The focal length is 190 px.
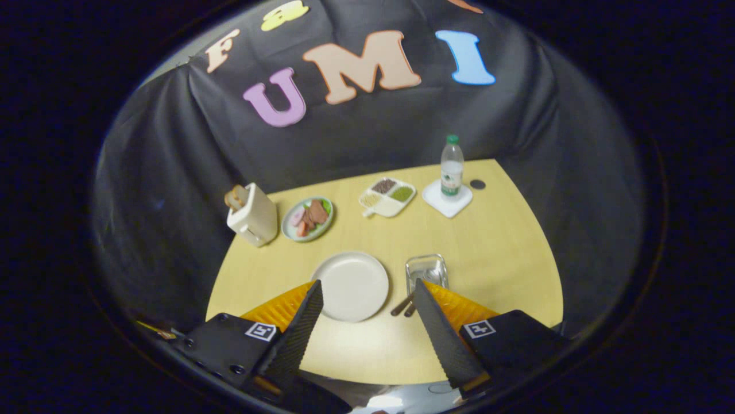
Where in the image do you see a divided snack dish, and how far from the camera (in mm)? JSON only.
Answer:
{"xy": [387, 196], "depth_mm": 635}

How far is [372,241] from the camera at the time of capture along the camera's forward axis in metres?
0.524

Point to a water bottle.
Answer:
(452, 167)

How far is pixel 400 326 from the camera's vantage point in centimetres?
32.8

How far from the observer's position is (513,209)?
0.461m

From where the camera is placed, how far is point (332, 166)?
85.1 centimetres

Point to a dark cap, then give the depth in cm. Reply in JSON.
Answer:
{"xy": [478, 184], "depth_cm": 57.8}

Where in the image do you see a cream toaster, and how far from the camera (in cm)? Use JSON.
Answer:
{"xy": [251, 215], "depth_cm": 52.9}

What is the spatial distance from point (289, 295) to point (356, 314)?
0.327 metres

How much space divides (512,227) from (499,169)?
0.333 meters

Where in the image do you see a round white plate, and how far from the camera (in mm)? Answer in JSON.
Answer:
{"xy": [351, 285], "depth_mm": 431}

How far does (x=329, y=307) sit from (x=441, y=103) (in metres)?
0.843

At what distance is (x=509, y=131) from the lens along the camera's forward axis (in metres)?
0.573

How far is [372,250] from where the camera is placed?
501 millimetres

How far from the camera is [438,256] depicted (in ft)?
1.322

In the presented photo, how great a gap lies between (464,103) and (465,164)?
293 millimetres

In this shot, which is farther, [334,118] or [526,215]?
[334,118]

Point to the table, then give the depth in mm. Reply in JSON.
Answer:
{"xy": [506, 252], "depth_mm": 378}

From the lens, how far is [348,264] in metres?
0.475

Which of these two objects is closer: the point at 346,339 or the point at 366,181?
the point at 346,339

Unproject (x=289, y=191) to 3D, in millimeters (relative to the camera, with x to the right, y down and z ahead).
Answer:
(-414, -137, 880)

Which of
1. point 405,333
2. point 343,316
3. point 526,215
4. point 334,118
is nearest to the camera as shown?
point 405,333

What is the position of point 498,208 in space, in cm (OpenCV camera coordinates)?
(39.1, -2.2, 48.2)
